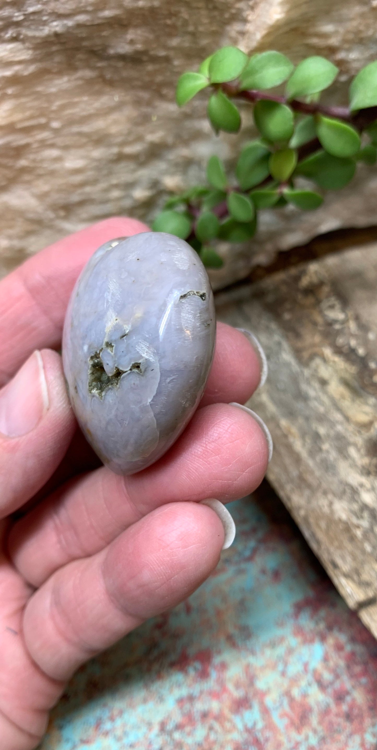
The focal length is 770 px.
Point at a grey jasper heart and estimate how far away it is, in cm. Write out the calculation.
Location: (137, 346)
Opposite edges: (121, 472), (153, 232)
Span in pixels = sqrt((153 - 121)^2 + (472 - 232)^2) = 242 px
Actual span ≈ 4.8 cm
Distance = focal length * actual span / span in pixels = 770 * 4.8 / 242 = 15.3 cm
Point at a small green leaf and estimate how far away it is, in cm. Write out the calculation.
Location: (327, 169)
Opposite edges: (297, 165), (353, 174)
Span in pixels = sqrt((353 - 297)^2 + (174 - 165)^2) = 57 px
Actual span ≈ 1.4 cm
Distance = focal length * actual span / span in pixels = 770 * 1.4 / 57 = 18.9 cm
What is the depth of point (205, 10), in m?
0.18
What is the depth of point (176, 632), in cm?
20.0
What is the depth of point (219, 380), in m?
0.18
